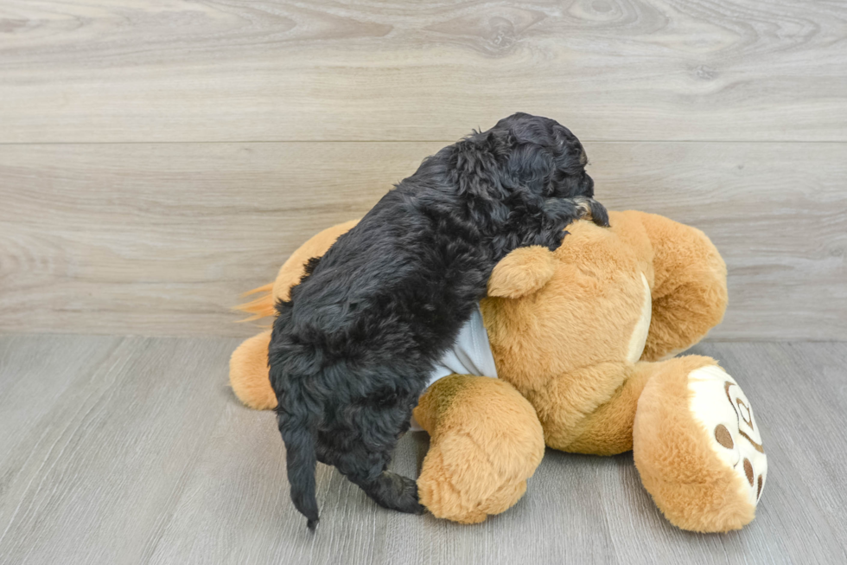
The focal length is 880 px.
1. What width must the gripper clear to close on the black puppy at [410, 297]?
Roughly 4.2 in.
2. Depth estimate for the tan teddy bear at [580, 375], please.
About 26.3 in from the camera.
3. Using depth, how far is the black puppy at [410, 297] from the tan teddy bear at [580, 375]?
My estimate is 6.1 in.
